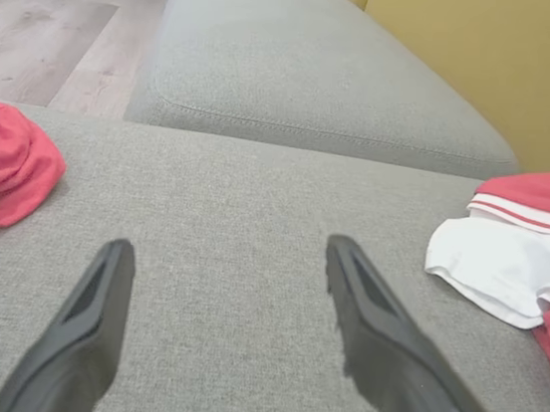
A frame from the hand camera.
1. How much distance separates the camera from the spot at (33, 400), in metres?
0.064 metres
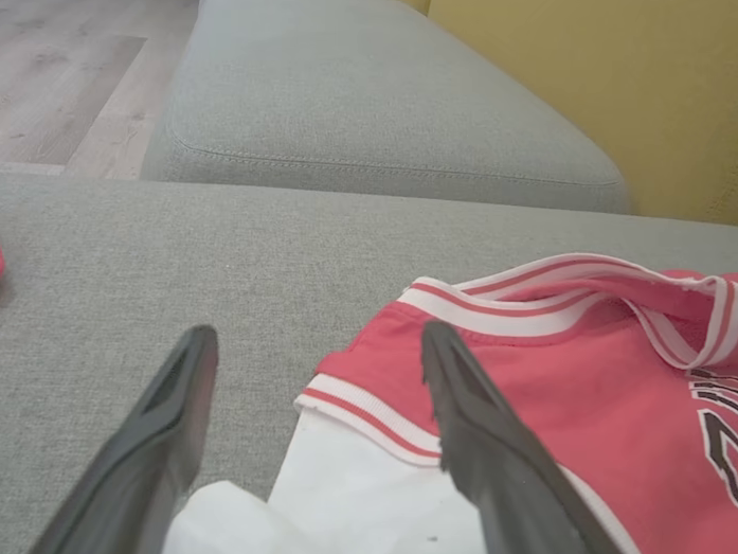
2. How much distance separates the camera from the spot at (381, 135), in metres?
0.556 metres
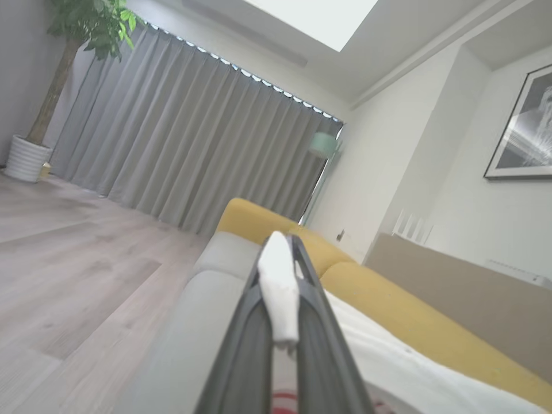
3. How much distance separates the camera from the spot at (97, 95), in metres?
3.343 metres
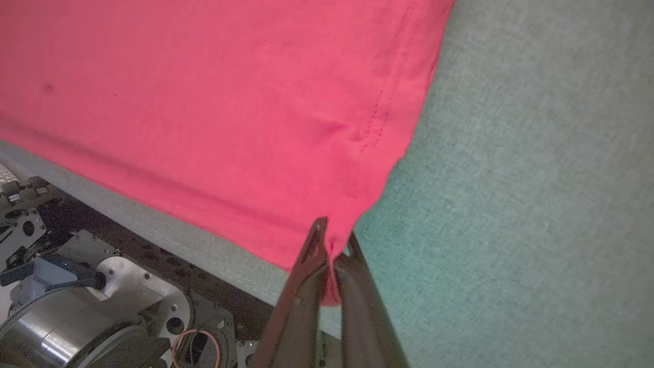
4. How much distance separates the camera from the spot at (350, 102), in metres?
0.126 metres
